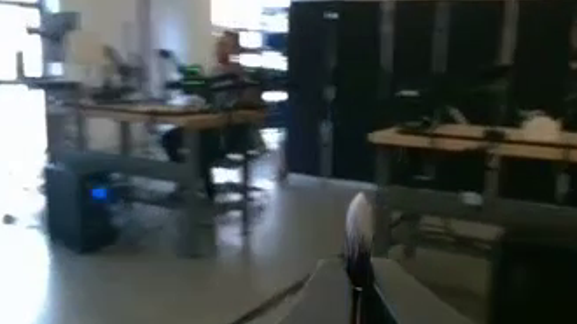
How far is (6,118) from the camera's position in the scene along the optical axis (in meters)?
4.808

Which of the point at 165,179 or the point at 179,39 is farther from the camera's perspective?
the point at 179,39

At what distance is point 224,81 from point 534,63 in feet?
7.401

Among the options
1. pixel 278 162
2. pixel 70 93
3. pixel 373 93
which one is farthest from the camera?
pixel 278 162

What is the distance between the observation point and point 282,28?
5.540 meters

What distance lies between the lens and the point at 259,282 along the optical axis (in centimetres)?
304.5

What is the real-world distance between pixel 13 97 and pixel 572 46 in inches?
172.46

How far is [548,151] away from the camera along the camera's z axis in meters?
2.596

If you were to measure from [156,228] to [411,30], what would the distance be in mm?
2590

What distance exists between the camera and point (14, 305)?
275.7cm

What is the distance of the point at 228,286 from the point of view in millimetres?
3015

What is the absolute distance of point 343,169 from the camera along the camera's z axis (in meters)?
5.178

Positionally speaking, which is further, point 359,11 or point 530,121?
point 359,11

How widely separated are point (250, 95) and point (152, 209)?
1044mm

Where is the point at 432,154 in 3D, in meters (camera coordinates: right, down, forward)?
(0.764, -0.036, 2.988)

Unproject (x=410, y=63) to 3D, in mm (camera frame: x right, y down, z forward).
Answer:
(1017, -814, 4761)

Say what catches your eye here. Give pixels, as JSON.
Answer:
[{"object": "thin stick", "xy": [359, 302]}]

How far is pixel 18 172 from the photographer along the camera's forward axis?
4.702 metres
